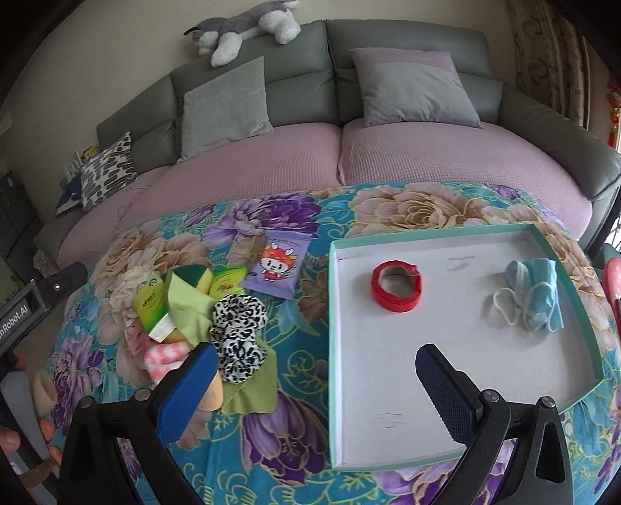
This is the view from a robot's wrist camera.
[request] Measure the width of the red tape roll from the image.
(a) 5.2 cm
(b) 7.6 cm
[reply] (a) 5.2 cm
[request] How far does the camera sit from the white tray?
(a) 57.3 cm
(b) 16.6 cm
(c) 9.0 cm
(d) 30.9 cm
[reply] (b) 16.6 cm
[request] Who's closer to the camera, the floral blanket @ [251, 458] or the purple wipes packet?
(a) the floral blanket
(b) the purple wipes packet
[reply] (a) the floral blanket
